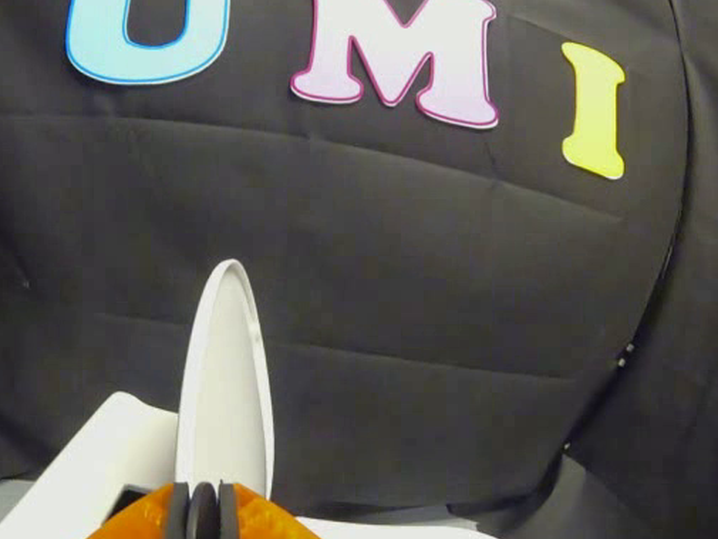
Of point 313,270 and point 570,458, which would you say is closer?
point 313,270

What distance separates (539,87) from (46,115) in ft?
3.02

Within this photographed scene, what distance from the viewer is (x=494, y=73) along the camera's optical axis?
0.78m

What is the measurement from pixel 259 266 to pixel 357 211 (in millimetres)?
200

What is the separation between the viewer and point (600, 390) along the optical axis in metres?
0.99

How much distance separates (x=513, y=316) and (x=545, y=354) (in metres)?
0.14

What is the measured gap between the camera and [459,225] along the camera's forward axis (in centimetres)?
82.2

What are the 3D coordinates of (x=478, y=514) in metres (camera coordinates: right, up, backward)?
(0.415, -0.788, -1.177)

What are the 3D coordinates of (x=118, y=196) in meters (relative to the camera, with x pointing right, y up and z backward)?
(-0.401, 0.152, -0.714)

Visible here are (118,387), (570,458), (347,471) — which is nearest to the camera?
(118,387)

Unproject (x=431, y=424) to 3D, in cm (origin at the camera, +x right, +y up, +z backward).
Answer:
(16.7, -35.6, -91.6)

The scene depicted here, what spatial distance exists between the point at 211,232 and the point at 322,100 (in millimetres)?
324

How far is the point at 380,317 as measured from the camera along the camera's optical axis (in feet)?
2.74

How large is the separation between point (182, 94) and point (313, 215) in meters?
0.33

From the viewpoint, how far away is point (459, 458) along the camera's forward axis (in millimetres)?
965

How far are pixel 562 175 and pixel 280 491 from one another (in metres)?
0.95

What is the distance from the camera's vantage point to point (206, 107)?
71.5cm

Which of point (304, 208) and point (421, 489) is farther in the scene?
point (421, 489)

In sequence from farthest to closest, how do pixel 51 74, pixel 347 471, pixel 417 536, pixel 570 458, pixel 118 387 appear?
pixel 570 458
pixel 347 471
pixel 118 387
pixel 51 74
pixel 417 536

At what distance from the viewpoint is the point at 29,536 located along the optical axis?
0.687 ft

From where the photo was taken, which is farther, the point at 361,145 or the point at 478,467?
the point at 478,467

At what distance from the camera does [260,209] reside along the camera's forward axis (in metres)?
0.76

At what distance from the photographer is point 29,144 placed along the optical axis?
0.66 m
